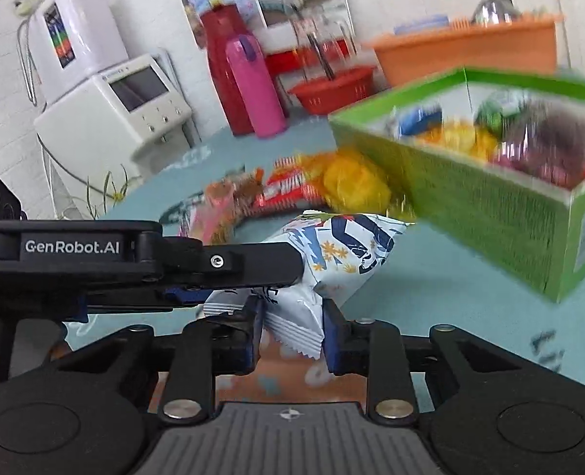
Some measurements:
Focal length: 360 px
**Question:** the spot at pixel column 505, row 253 or the spot at pixel column 437, row 362 nearer to camera
**Answer:** spot at pixel column 437, row 362

**Question:** How far away does the spot at pixel column 80, row 63 sit from the point where this was shot, in mm? Just the number.
**Answer:** 728

**Question:** Length of the straight line joining the spot at pixel column 335, row 62 and the teal tablecloth at column 459, row 285, in mm? Just the number.
**Answer:** 630

**Question:** Measure how far the spot at pixel column 205, row 127 and the spot at pixel column 82, row 326 are from each other. Give it in mm. Just the number.
**Answer:** 774

**Question:** Estimate the distance that separates the spot at pixel column 437, row 362 and the spot at pixel column 505, row 253. Give it in mm. Just the number.
**Answer:** 154

**Question:** Say whether the teal tablecloth at column 459, row 285 is located less than 100 millimeters from the camera that shot this.
**Answer:** no

